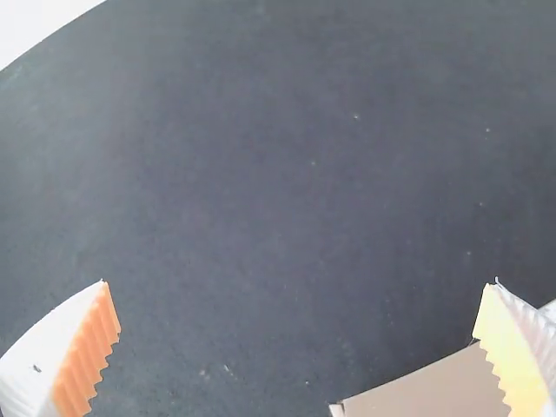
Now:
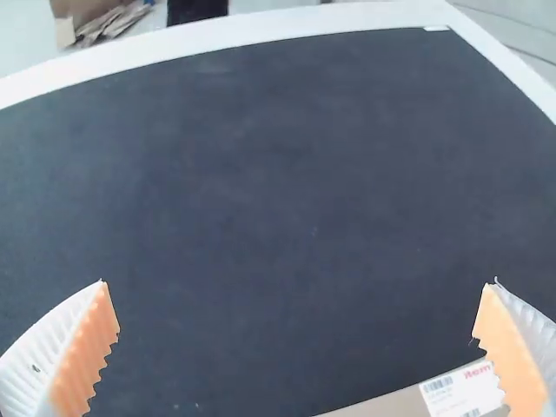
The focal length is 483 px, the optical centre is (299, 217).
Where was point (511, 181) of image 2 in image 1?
out of view
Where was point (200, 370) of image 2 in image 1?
[229, 320]
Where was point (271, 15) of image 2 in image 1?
out of view
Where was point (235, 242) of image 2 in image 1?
[260, 145]
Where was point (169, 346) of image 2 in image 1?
[191, 293]
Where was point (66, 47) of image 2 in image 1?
out of view
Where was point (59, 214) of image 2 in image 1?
[60, 159]
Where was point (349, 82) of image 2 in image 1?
out of view
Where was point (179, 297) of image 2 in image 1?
[197, 228]
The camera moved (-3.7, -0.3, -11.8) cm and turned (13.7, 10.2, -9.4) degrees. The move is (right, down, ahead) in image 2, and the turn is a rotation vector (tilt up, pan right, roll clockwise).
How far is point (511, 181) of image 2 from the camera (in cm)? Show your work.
In image 1: out of view, so can't triangulate
Estimated depth ≈ 63.0 cm
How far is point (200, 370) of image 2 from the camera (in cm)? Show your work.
In image 1: (229, 320)
Lens distortion: too large to triangulate
Estimated depth ≈ 43.2 cm
